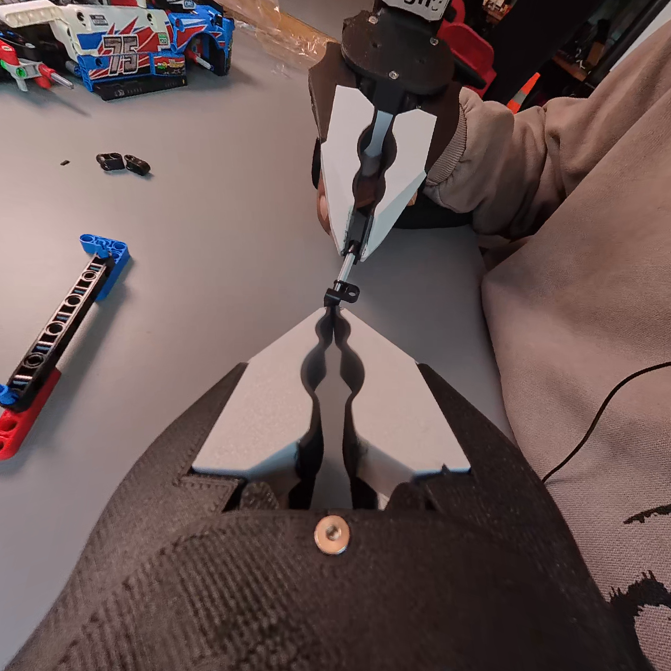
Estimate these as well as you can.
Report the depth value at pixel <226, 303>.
18.4cm
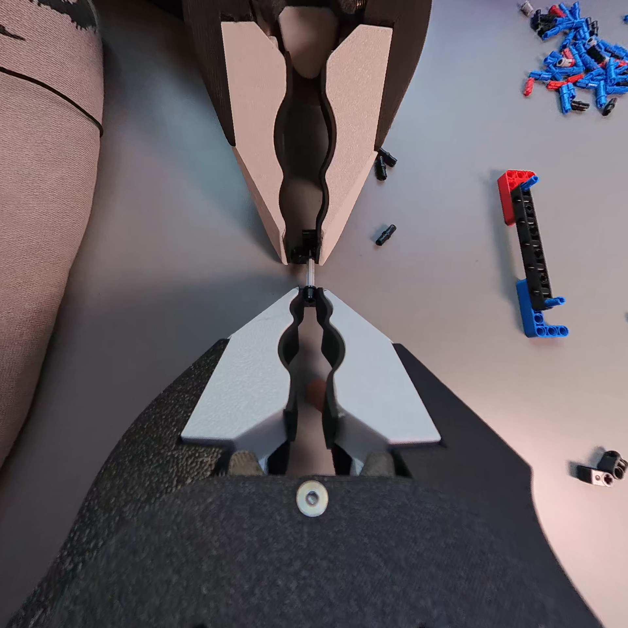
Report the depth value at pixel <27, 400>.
12.9cm
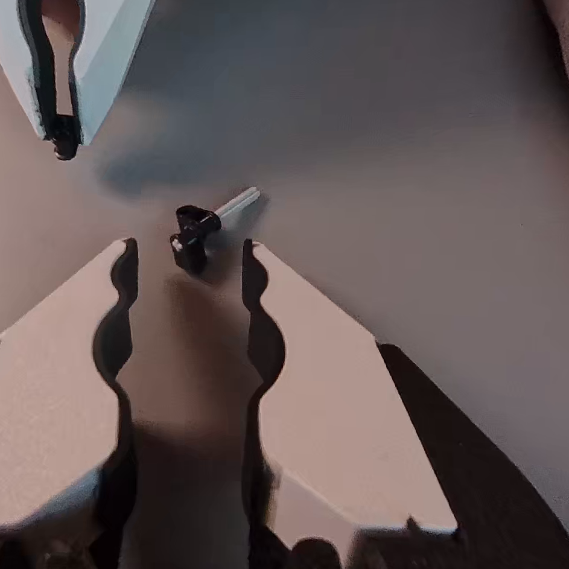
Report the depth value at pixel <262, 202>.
17.6cm
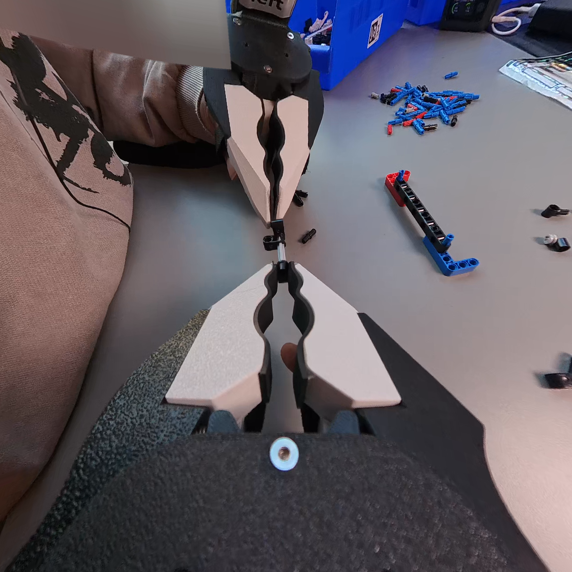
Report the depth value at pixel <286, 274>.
14.3cm
